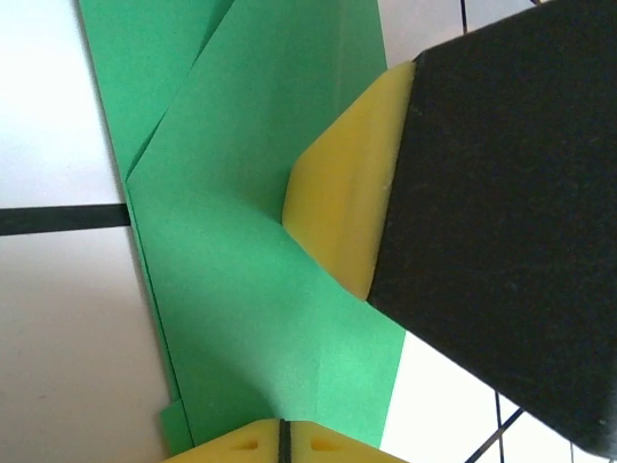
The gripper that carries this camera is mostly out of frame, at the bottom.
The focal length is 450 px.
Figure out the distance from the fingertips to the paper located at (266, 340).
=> 2 cm
